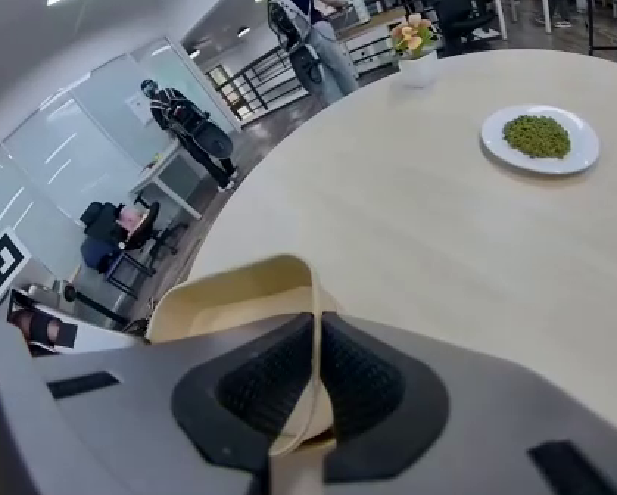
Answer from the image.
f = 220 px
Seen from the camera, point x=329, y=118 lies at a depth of 50.3 cm.
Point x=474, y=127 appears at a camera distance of 24.3 cm.
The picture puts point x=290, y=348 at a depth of 9.7 cm.
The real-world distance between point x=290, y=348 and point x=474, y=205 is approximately 22.2 cm.
